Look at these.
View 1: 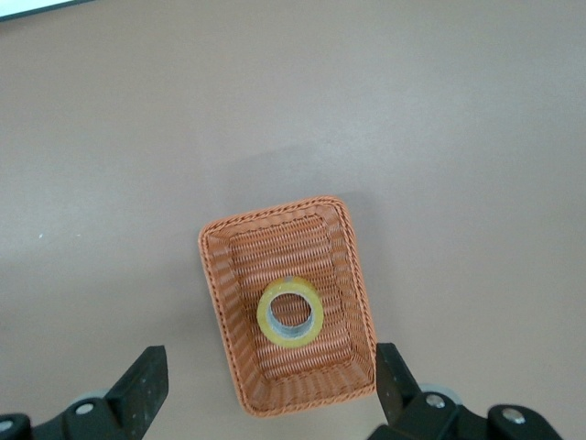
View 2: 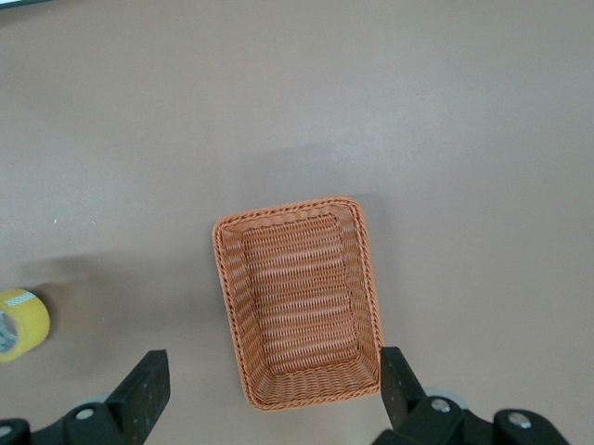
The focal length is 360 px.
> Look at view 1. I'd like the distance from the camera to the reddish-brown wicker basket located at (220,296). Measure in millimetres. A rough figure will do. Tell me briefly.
577 millimetres from the camera.
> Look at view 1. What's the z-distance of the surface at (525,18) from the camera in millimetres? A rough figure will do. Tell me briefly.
It's 571 millimetres away.
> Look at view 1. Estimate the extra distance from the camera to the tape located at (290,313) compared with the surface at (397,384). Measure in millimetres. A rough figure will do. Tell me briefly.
That's about 511 millimetres.
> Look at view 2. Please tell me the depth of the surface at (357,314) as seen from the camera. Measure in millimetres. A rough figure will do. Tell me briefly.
Close to 620 millimetres.
